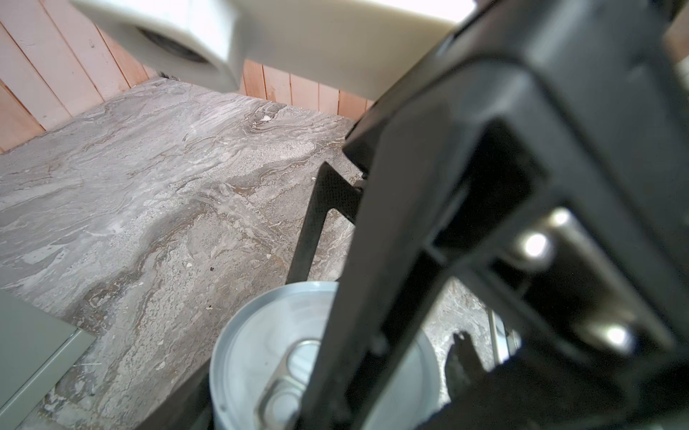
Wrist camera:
The alignment correction needed for the can seen at <269, 339> in the gripper's own frame is 2.4 cm left and 1.2 cm up.
